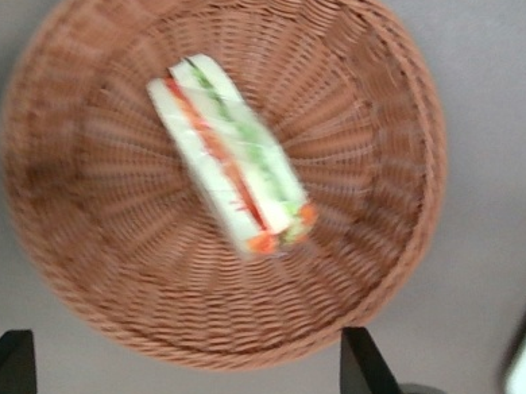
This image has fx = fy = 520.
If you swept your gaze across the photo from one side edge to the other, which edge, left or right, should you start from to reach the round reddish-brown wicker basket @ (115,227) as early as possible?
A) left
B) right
A) left
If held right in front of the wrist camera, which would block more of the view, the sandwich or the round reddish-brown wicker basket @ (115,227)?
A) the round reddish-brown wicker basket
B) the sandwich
A) the round reddish-brown wicker basket
